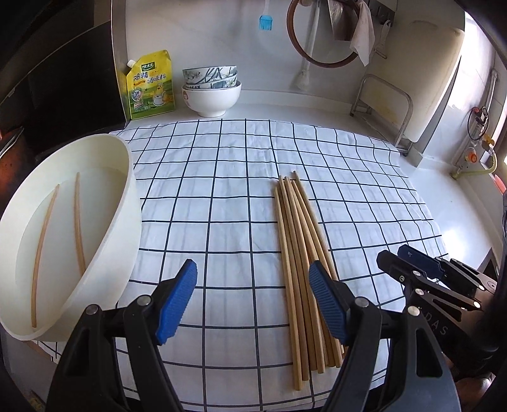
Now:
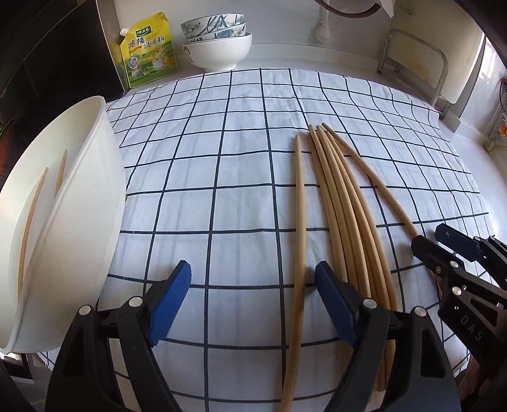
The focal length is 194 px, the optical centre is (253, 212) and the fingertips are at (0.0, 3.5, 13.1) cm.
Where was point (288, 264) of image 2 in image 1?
[259, 274]
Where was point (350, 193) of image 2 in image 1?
[303, 228]
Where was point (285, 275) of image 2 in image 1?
[257, 282]
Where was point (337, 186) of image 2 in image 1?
[294, 223]
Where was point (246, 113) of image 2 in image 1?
[232, 163]
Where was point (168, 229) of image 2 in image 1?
[175, 249]
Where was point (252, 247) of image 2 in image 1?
[234, 263]
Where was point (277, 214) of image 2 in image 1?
[252, 242]
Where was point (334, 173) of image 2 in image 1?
[293, 214]
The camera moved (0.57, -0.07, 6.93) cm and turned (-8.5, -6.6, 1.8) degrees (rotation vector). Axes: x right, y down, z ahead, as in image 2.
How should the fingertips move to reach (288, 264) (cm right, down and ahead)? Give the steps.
In image 1: (259, 274)
Lens distortion: too large to triangulate
Depth ≈ 12.1 cm
Right of the camera = (x − centre x) × depth ÷ focal length = (288 − 253) × 12.1 ÷ 194 = 2.2 cm
Down from the camera = (y − centre y) × depth ÷ focal length = (264 − 212) × 12.1 ÷ 194 = 3.2 cm
Offset = (right, down, depth) − fingertips = (2.2, 3.2, 12.1) − (0.0, 3.5, 13.1) = (2.2, -0.3, -1.0) cm
Would closing now pinch that exact spot? maybe
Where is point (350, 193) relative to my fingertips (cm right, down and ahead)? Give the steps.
In image 1: (303, 228)
Lens distortion: too large to triangulate
Depth ≈ 13.8 cm
Right of the camera ≈ 7.7 cm
Down from the camera ≈ -1.5 cm
Offset = (right, down, depth) − fingertips = (7.7, -1.5, 13.8) − (0.0, 3.5, 13.1) = (7.7, -5.0, 0.7) cm
Would closing now pinch that exact spot? no
